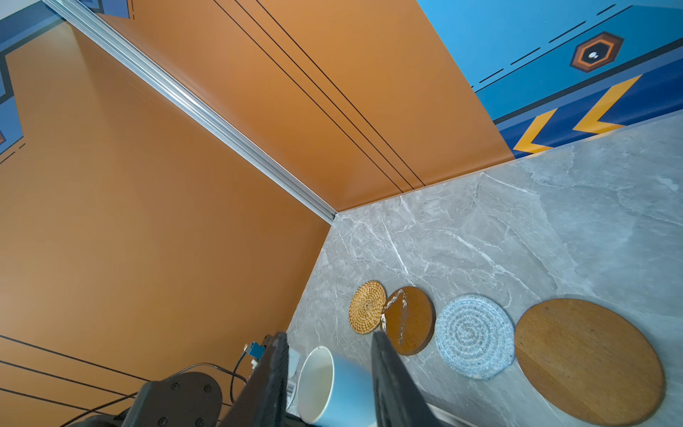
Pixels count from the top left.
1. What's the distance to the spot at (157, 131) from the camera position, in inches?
About 26.8 inches
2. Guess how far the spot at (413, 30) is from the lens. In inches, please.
About 14.7 inches
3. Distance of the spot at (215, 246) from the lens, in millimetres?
About 710 millimetres
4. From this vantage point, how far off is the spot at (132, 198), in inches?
About 24.5 inches
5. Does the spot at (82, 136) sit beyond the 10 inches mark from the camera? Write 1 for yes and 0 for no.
1
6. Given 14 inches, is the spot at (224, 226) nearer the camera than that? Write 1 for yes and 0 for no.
0
